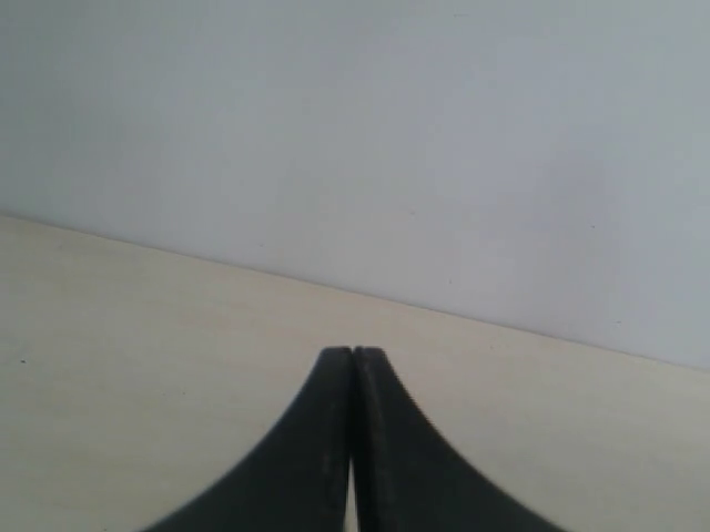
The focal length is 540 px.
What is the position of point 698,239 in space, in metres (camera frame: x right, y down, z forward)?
(0.433, -0.002, 0.691)

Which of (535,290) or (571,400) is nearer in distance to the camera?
(571,400)

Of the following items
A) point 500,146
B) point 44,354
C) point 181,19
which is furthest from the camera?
point 500,146

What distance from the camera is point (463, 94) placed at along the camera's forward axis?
59.7 cm

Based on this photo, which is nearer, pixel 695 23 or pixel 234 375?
pixel 234 375

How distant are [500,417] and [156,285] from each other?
38.1 centimetres

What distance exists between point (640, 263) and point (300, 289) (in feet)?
1.425

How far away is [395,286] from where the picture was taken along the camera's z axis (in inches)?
27.64

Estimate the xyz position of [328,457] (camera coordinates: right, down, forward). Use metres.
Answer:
(-0.003, 0.029, 0.075)

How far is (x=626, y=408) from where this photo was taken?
0.625m

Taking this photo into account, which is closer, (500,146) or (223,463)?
(223,463)

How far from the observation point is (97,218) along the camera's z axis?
644 millimetres

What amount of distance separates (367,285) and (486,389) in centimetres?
20.0

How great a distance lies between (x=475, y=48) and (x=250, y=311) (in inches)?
14.47

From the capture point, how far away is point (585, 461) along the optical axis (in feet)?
1.677

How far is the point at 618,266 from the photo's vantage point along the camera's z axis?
2.307 feet

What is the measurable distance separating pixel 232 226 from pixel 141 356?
0.219 m

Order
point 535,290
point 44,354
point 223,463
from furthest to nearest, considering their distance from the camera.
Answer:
point 535,290 > point 44,354 > point 223,463

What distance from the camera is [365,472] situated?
3.45 inches

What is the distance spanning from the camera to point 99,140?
603 mm

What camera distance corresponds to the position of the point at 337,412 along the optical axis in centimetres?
8.8

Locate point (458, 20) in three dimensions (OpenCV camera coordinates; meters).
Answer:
(0.108, -0.226, 0.562)

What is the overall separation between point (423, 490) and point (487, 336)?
0.655 meters
